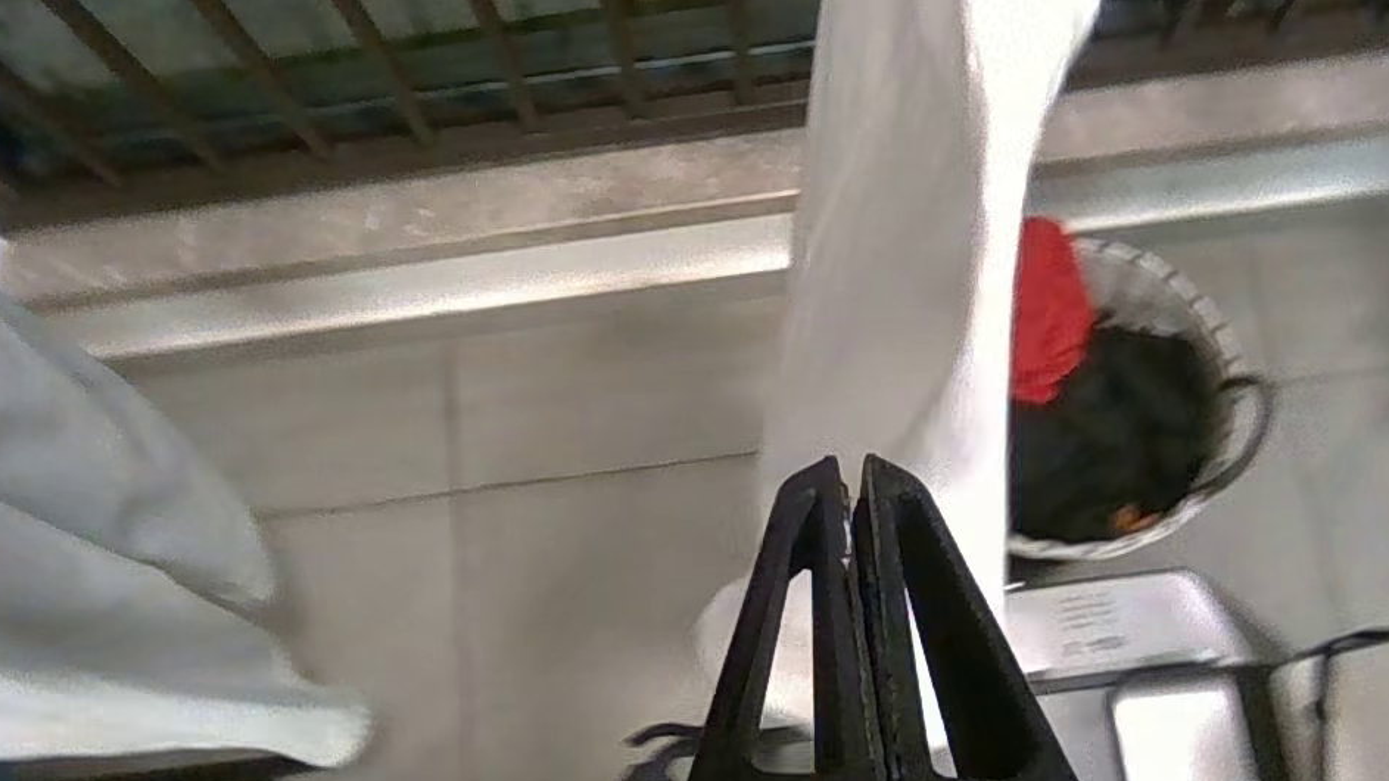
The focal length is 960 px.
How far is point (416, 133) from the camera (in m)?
1.133
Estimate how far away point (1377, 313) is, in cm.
132.2
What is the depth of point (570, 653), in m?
1.293
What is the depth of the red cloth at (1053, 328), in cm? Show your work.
Actual span ≈ 18.3 cm
Endpoints: (1050, 399), (1060, 222)
Span in the image = √((1060 − 1050)² + (399 − 222)²) = 177 px
Depth = focal length × actual span ÷ span in the image = 960 × 18.3 ÷ 177 = 99.3 cm
